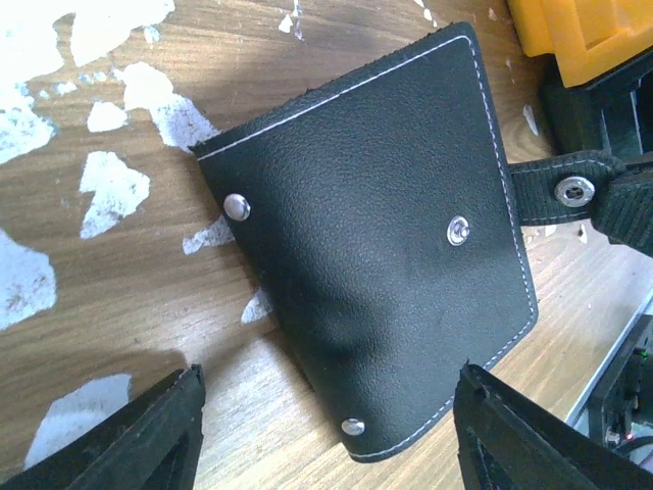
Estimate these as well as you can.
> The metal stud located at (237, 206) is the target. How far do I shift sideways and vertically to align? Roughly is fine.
left: 2 cm; up: 4 cm
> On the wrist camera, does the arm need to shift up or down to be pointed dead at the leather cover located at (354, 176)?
up
